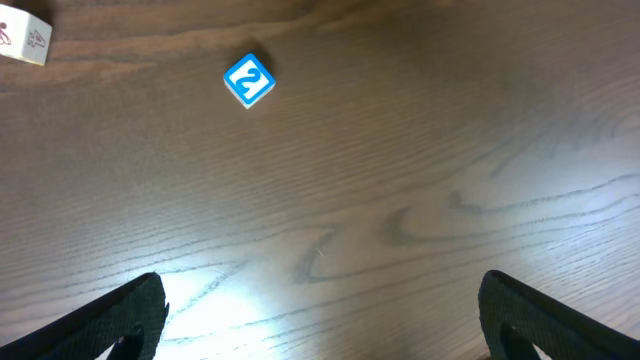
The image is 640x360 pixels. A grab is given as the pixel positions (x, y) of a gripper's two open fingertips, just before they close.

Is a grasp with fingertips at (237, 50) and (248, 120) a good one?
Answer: Yes

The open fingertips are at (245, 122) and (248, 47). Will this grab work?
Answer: Yes

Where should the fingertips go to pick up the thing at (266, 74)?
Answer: [[225, 106], [272, 64]]

